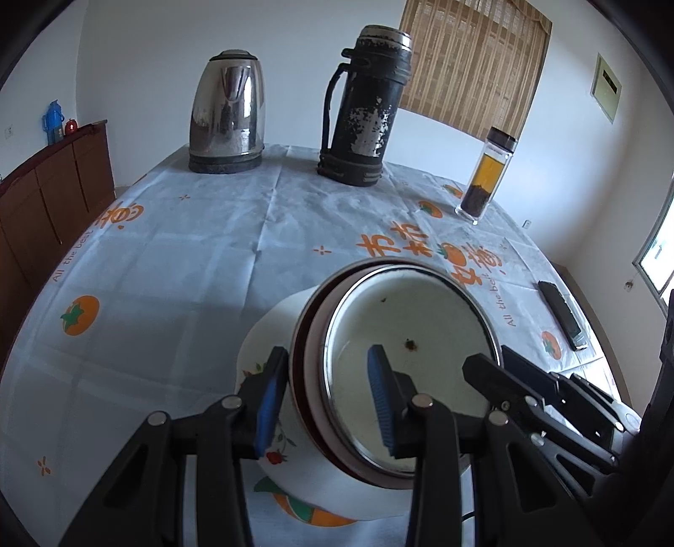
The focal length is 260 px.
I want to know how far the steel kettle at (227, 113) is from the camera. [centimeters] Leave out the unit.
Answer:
35.7
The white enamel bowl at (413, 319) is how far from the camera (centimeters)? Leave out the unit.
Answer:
15.3
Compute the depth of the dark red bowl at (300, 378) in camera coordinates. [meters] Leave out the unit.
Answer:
0.096
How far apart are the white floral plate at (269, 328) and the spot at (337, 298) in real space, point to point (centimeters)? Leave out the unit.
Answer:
7.4
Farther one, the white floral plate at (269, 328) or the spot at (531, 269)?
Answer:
spot at (531, 269)
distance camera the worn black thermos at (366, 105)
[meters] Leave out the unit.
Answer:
0.360
